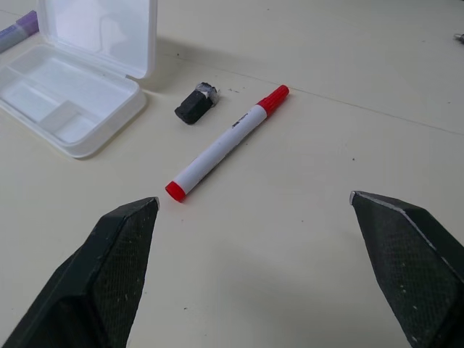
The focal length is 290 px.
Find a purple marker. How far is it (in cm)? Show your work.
Location: (26, 27)
Edge pixels: (13, 24), (22, 40)
Span in the image = √((22 - 13)² + (40 - 24)²) = 18 px
Physical span ≈ 2.4 cm
Distance = focal length × physical span / span in the image = 290 × 2.4 / 18 = 38.7 cm
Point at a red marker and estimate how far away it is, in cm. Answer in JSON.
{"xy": [184, 183], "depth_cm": 19.8}
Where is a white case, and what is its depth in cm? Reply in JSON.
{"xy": [68, 88], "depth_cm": 29.5}
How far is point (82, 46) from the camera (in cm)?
30.2
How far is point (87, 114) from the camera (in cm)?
26.8
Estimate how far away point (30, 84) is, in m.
0.312
